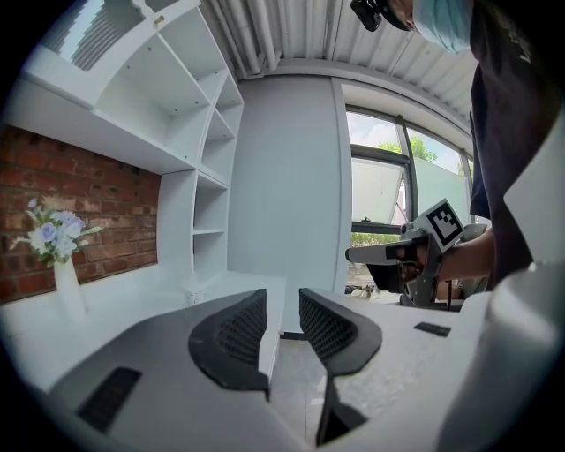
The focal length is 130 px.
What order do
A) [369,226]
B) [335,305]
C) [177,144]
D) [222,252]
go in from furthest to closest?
[369,226] → [222,252] → [177,144] → [335,305]

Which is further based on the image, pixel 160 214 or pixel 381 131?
pixel 381 131

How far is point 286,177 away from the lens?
3.387 ft

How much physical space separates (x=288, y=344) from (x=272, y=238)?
97.5 cm

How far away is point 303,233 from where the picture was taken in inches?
40.22

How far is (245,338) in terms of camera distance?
79mm

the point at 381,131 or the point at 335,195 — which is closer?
the point at 335,195

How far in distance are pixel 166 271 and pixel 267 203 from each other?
2.599 feet

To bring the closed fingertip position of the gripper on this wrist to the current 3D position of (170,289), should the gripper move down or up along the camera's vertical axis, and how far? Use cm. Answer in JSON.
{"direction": "down", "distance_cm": 22.7}

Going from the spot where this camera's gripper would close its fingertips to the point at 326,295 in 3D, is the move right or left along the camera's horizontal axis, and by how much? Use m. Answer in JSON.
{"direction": "right", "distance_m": 0.024}

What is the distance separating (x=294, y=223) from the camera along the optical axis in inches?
40.37

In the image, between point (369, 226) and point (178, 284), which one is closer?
point (178, 284)

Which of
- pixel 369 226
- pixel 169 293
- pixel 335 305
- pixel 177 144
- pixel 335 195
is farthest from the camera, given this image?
pixel 369 226

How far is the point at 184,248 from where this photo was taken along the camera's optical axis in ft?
1.520

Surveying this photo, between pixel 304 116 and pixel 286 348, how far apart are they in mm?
2084

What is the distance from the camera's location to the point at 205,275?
612mm

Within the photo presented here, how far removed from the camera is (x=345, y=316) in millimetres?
61

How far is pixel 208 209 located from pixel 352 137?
166.3 centimetres

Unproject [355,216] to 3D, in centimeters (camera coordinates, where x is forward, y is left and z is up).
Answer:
(131.1, -75.0, 8.1)

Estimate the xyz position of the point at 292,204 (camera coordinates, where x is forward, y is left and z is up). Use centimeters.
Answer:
(102.7, -6.4, 15.6)

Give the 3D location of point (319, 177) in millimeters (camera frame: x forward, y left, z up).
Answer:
(1021, -279, 375)

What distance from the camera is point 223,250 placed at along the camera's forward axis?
2.396 ft

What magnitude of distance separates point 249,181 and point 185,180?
2.047 ft

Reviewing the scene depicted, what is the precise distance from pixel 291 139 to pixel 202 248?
1.094m

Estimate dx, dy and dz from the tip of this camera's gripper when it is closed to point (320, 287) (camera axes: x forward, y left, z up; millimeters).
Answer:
(899, -283, -463)

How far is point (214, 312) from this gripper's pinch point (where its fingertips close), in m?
0.067

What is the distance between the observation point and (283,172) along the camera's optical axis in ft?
3.393
